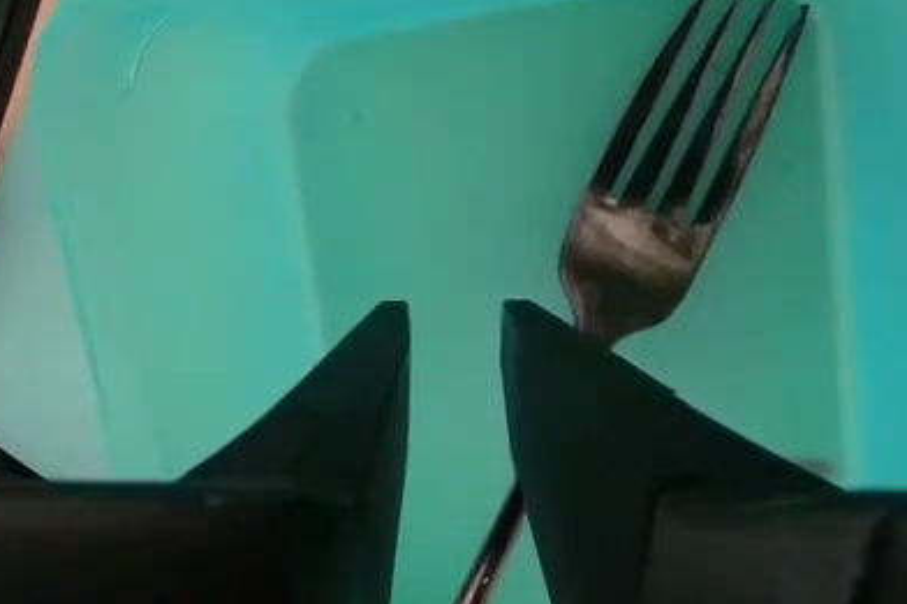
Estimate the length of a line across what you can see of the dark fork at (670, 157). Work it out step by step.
Physical span: about 2.5 cm
Opposite edges: (615, 130), (737, 191)
Span in the image = sqrt((737 - 615)^2 + (191 - 130)^2) = 136 px
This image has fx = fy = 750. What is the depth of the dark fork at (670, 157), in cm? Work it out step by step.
Depth = focal length * physical span / span in the image = 750 * 2.5 / 136 = 13.8 cm
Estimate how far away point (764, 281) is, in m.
0.146
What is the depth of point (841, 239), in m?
0.140
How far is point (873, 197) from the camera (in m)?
0.138
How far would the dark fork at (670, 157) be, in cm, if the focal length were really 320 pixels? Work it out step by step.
Depth = focal length * physical span / span in the image = 320 * 2.5 / 136 = 5.9 cm
